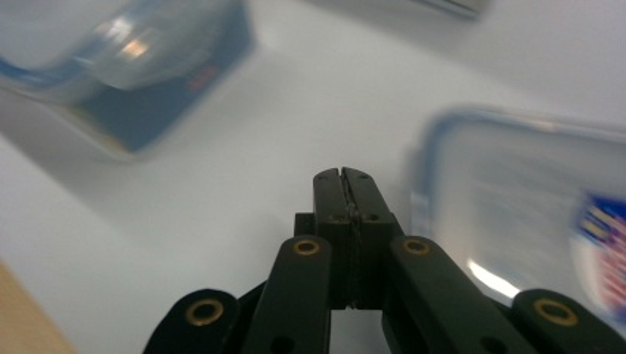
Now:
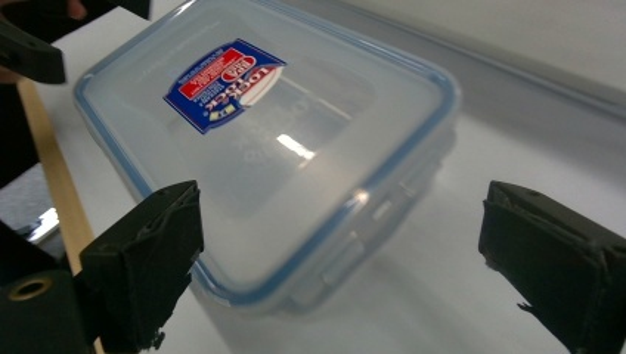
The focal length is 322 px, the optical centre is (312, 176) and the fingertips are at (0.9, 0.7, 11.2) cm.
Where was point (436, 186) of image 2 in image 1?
[262, 47]
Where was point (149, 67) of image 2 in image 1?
out of view
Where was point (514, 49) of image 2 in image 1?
out of view
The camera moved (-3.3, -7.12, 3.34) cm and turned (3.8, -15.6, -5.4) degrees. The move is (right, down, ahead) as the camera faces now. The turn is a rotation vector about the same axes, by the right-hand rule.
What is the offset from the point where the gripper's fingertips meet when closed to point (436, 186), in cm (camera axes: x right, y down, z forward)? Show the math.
Match in image 1: (262, 47)
Lens distortion: small
With the camera's turn undone = (262, 47) rotated by (-3.8, 15.6, 5.4) degrees = (361, 71)
Disparity in y = 71 - 186 = -115 px
Pixels from centre = 71 - 176 = -105 px
Depth = (focal length * move down - pixels from centre * move ahead) / disparity = (322 * (-7.12) - (-105) * 3.34) / (-115) = (-2292.64 - (-350.7)) / (-115) = -1941.94 / (-115) = 16.9 cm
Right of the camera = (x - centre x) * depth / focal length = (436 - 312) * 16.9 / 322 = 6.5 cm
Down from the camera = (y - centre y) * depth / focal length = (186 - 176) * 16.9 / 322 = 0.5 cm
Offset = (right, down, depth) - fingertips = (6.5, 0.5, 16.9) - (0.9, 0.7, 11.2) = (5.6, -0.2, 5.7) cm
Would the fingertips close on that exact spot? no
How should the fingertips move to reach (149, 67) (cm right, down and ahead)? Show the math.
Match in image 1: out of view, so can't triangulate
Estimated depth: about 18.4 cm
Right of the camera = (x - centre x) * depth / focal length = (149 - 312) * 18.4 / 322 = -9.3 cm
Down from the camera = (y - centre y) * depth / focal length = (67 - 176) * 18.4 / 322 = -6.2 cm
Offset = (right, down, depth) - fingertips = (-9.3, -6.2, 18.4) - (0.9, 0.7, 11.2) = (-10.2, -6.9, 7.2) cm
Would the fingertips close on that exact spot? no
